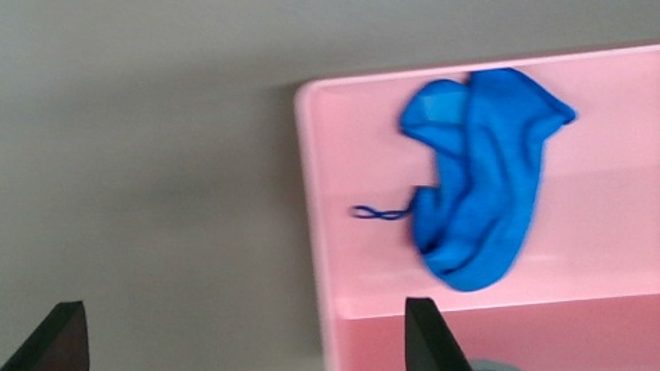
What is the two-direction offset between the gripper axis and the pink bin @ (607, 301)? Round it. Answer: 29 centimeters right and 14 centimeters down
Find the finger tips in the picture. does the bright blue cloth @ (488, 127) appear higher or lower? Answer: higher
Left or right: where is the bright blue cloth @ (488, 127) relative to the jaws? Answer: right
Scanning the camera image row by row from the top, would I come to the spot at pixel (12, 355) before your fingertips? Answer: no
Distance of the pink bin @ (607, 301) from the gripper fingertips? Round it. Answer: 43 centimeters
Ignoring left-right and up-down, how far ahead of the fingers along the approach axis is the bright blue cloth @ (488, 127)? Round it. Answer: 26 centimeters
